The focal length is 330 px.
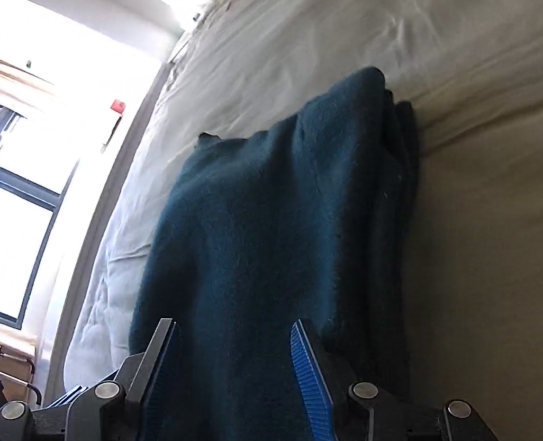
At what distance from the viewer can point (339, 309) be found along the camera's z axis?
114mm

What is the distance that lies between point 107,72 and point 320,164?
2399 millimetres

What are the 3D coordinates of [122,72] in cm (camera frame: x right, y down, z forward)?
(-102.2, -107.7, 198.9)

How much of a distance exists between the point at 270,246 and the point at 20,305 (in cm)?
238.3

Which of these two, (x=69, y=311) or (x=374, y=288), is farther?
(x=69, y=311)

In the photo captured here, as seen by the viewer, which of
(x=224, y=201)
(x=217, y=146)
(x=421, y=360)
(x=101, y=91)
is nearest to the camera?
(x=421, y=360)

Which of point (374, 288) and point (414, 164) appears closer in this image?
point (374, 288)

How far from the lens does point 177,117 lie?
2.011ft

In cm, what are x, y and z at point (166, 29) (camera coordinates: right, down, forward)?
(-70.7, -139.8, 199.5)

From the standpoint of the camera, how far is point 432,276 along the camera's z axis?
0.132 m

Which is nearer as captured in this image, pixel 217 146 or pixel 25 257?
pixel 217 146

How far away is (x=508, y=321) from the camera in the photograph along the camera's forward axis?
96mm

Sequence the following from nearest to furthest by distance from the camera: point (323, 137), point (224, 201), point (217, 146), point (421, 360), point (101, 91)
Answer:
point (421, 360)
point (323, 137)
point (224, 201)
point (217, 146)
point (101, 91)

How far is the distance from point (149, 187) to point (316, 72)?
1.201ft

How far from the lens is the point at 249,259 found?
17.9 cm

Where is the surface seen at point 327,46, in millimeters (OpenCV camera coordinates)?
(60, -175, 295)

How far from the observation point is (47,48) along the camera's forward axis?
5.639ft

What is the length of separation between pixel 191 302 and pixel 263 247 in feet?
0.235

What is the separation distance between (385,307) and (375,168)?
61 millimetres

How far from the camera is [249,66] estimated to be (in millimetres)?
438

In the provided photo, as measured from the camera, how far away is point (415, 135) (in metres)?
0.168

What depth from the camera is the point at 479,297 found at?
0.110 m

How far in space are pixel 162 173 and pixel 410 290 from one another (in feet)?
1.497
